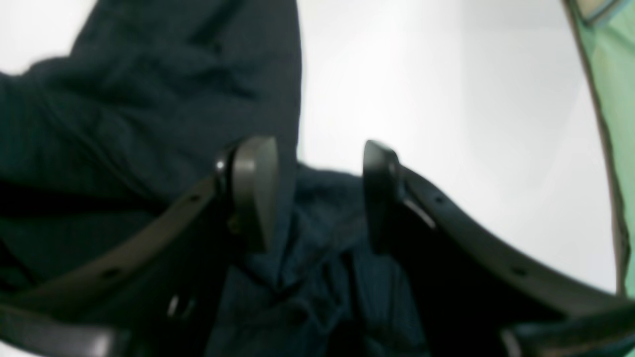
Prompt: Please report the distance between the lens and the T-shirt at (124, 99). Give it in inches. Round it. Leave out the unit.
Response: 6

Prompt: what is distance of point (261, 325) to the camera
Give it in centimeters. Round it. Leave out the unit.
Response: 14

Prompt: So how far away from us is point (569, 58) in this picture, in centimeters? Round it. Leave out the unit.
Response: 28

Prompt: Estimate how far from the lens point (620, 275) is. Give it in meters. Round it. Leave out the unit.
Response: 0.21

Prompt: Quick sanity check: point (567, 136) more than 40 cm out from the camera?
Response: No

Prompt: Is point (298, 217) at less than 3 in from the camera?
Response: No

